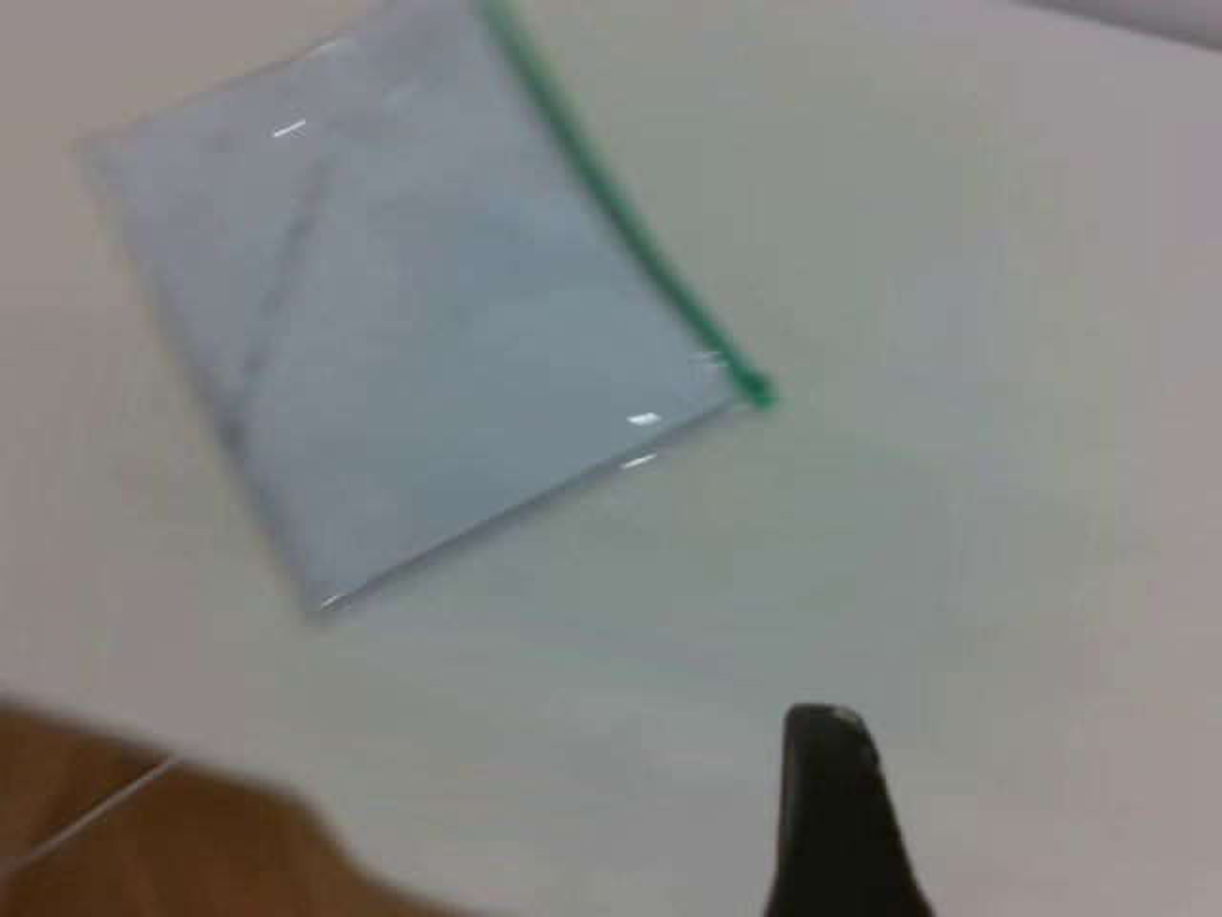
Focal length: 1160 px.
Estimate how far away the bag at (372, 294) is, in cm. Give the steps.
Physical size ≈ 23.5 cm
Endpoints: (194, 382), (600, 184)
Size in pixels = √((600 - 194)² + (382 - 184)²) = 452 px
Depth = focal length × physical size / size in pixels = 1160 × 23.5 / 452 = 60.3 cm
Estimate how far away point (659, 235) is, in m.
0.613
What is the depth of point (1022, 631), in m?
0.510
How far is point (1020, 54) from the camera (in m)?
0.699
